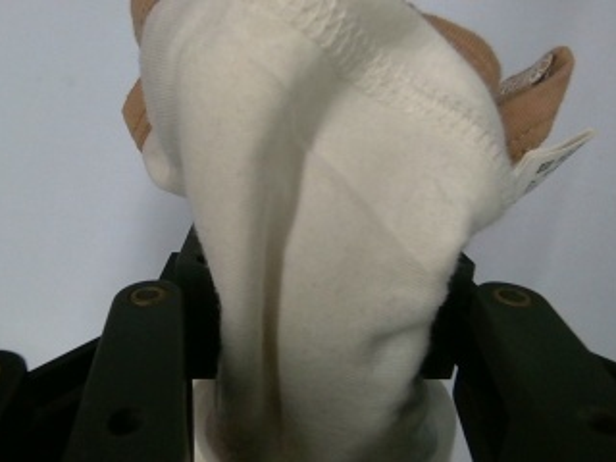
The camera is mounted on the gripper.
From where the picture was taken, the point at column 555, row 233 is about 201 millimetres away.
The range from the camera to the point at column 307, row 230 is 68 millimetres.
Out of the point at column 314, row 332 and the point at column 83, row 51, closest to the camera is the point at column 314, row 332.
